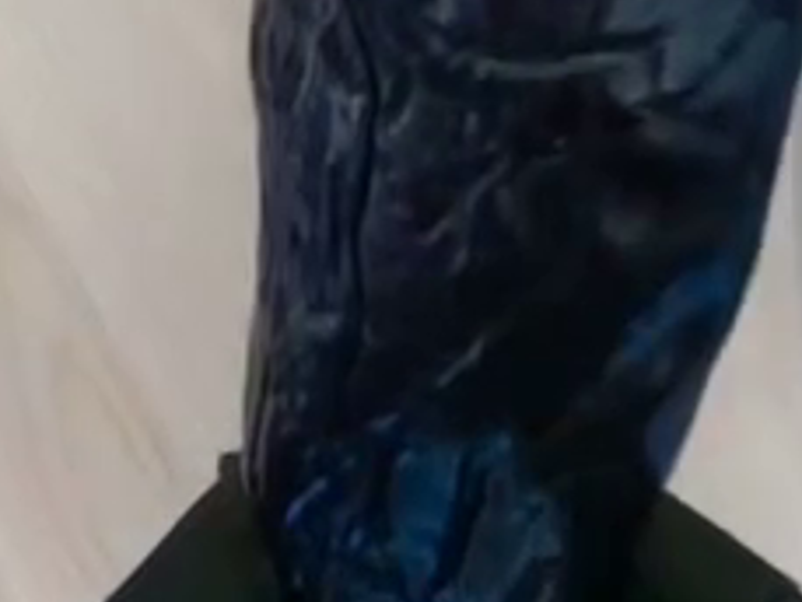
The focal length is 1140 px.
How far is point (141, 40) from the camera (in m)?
0.194
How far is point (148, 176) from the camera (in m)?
0.197
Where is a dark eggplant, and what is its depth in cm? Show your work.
Pixel: (516, 215)
Endpoints: (257, 311), (729, 323)
Span in pixels = √((729 - 257)² + (323 - 311)²) = 472 px
Physical span ≈ 3.3 cm
Depth = focal length × physical span / span in pixels = 1140 × 3.3 / 472 = 8.0 cm
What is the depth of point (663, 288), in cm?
7.5
